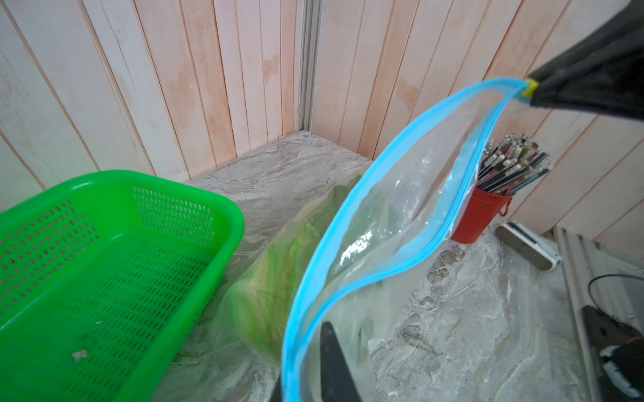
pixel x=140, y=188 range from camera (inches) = 13.1
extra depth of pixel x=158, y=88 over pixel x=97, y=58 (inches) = 3.0
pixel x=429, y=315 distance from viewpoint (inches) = 13.1
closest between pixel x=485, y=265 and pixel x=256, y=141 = pixel x=485, y=265
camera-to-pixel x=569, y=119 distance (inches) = 17.5
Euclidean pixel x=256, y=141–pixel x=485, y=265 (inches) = 23.6
